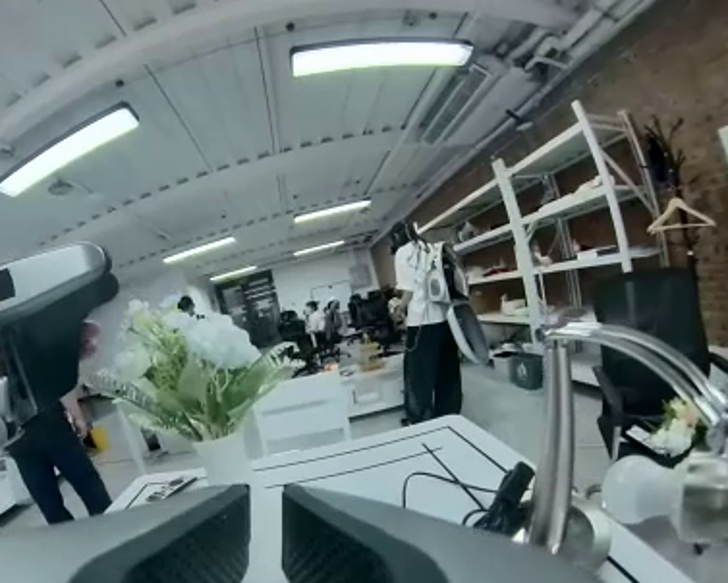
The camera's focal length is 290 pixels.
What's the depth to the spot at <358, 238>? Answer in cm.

Roughly 539.1 centimetres from the viewpoint.

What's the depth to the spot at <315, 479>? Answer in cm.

Roughly 48.2 centimetres from the viewpoint.

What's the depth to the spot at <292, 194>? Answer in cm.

Roughly 431.1 centimetres from the viewpoint.

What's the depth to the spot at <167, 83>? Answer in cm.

Roughly 155.3 centimetres from the viewpoint.

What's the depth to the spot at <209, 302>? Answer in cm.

Roughly 463.1 centimetres from the viewpoint.

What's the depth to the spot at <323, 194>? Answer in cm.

Roughly 470.9 centimetres from the viewpoint.

